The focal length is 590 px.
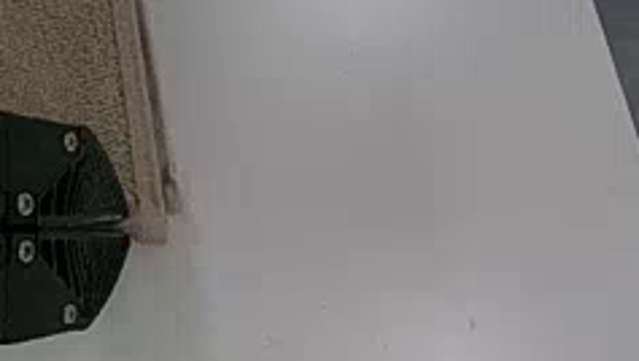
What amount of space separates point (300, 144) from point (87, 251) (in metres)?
0.108

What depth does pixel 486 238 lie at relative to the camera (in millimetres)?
288

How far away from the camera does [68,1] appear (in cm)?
22.7

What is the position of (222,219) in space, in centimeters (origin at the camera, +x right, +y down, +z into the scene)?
(-3.9, 1.6, 23.7)

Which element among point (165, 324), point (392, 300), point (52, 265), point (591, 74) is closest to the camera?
point (52, 265)

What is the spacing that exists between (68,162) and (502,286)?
0.205 metres

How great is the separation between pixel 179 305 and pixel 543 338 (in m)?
0.179

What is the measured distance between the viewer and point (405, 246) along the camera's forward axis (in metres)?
0.269

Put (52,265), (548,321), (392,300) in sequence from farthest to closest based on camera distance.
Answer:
(548,321)
(392,300)
(52,265)

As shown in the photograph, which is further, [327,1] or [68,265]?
[327,1]

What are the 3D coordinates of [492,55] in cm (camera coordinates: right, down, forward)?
(9.5, -6.8, 32.6)

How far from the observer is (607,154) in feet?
1.121

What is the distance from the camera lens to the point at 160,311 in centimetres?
21.7

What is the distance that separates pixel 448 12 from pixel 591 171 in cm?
12.1

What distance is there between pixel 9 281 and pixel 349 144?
15.9cm

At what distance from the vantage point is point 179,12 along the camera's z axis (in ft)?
0.844

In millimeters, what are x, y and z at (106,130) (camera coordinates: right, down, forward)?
(-78, -18, 217)

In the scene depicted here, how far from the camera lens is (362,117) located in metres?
0.280

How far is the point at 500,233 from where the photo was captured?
0.293 meters

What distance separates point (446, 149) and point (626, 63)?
1735mm

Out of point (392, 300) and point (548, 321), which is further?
point (548, 321)

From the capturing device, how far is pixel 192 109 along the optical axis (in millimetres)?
246
